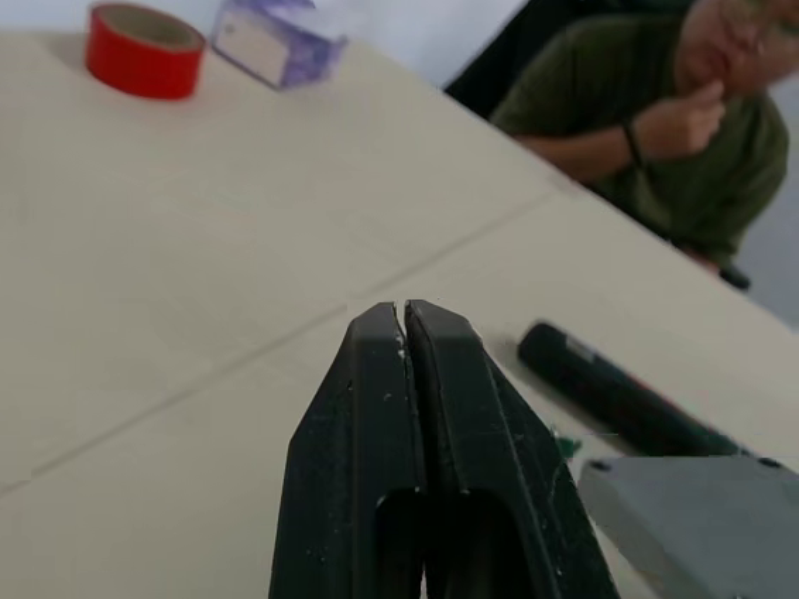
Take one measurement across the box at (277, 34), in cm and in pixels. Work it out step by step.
True size ~ 13.0 cm
Edge pixels: (225, 4), (335, 68)
Size in the image = sqrt((335 - 225)**2 + (68 - 4)**2) = 127 px
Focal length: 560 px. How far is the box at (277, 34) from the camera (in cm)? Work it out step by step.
Depth = focal length * true size / size in the image = 560 * 13.0 / 127 = 57.3 cm
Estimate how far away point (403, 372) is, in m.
0.071
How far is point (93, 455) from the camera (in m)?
0.222
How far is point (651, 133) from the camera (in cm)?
79.6
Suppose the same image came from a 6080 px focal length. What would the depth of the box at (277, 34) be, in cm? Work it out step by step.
Depth = focal length * true size / size in the image = 6080 * 13.0 / 127 = 622.4 cm
